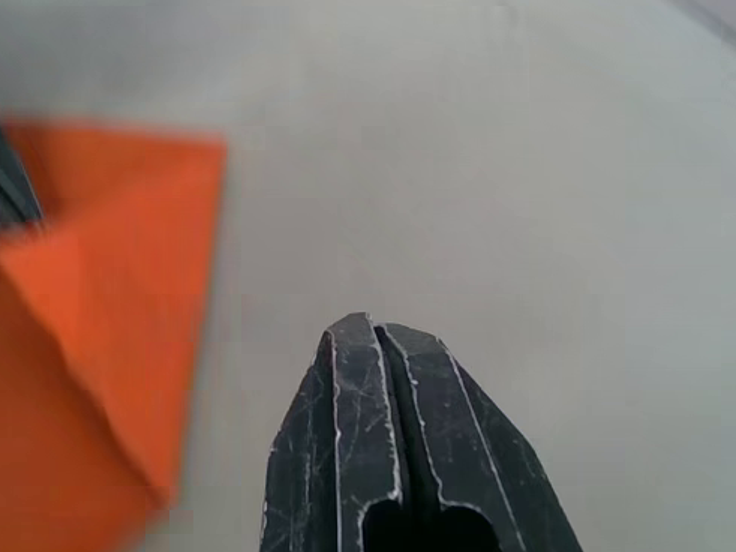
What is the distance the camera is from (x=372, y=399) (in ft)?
0.227

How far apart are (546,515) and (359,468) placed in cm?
2.0

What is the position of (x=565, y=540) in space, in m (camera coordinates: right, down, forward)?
(0.020, 0.027, 0.060)

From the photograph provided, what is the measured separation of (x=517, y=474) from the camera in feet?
0.210

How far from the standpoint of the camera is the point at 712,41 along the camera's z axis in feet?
0.881

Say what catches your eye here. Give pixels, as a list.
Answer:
- paper (84, 300)

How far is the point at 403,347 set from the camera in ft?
0.259

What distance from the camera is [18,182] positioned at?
13.9cm

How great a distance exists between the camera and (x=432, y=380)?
2.85 inches

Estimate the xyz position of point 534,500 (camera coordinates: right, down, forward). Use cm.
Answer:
(1.7, 2.3, 6.2)

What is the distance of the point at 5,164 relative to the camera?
0.140m

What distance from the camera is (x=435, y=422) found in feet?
0.219
